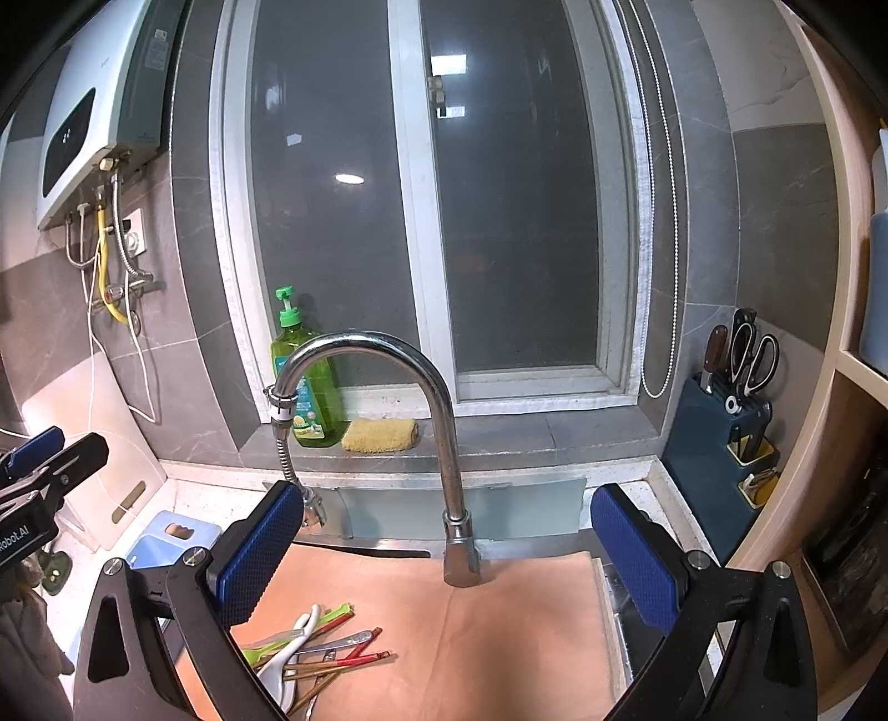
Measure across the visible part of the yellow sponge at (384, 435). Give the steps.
Physical size ≈ 13.1 cm
Edges: (344, 435), (418, 436)
Apparent size = √((418 − 344)² + (436 − 435)²) = 74 px
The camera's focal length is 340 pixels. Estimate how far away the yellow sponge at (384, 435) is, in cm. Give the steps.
Distance from the camera = focal length × physical size ÷ apparent size = 340 × 13.1 ÷ 74 = 60.2 cm
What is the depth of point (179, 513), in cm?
52.0
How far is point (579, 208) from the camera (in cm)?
50.8
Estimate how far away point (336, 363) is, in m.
0.628
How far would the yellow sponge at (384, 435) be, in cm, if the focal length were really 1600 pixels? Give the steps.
Distance from the camera = focal length × physical size ÷ apparent size = 1600 × 13.1 ÷ 74 = 283.2 cm
